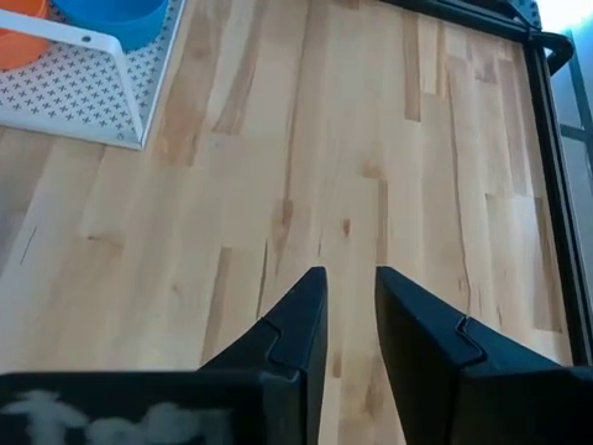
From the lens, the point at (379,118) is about 19.9 in away.
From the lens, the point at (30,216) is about 15.0 in away.
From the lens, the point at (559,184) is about 20.1 in away.
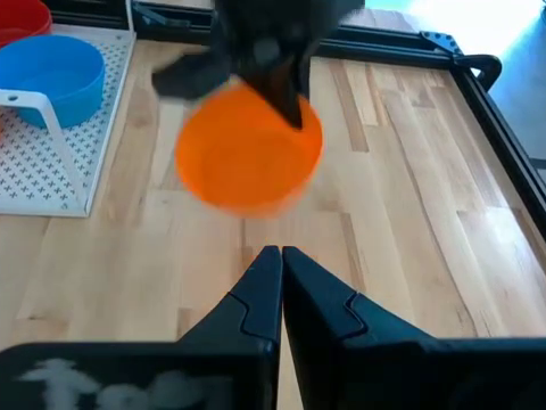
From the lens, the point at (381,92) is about 22.1 in away.
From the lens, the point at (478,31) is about 107.4 in away.
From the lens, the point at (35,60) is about 16.7 in away.
